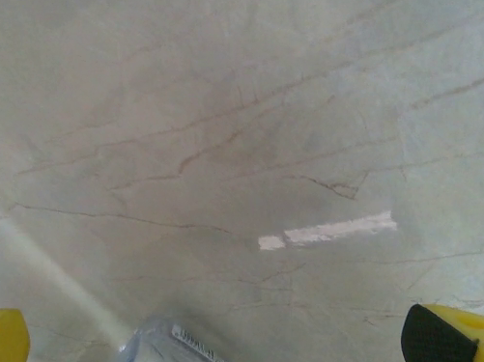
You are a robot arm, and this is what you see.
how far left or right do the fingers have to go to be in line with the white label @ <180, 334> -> 1.5 cm left
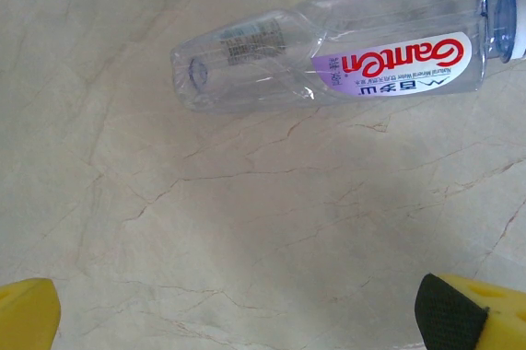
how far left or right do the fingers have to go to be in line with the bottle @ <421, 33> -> 7.7 cm right
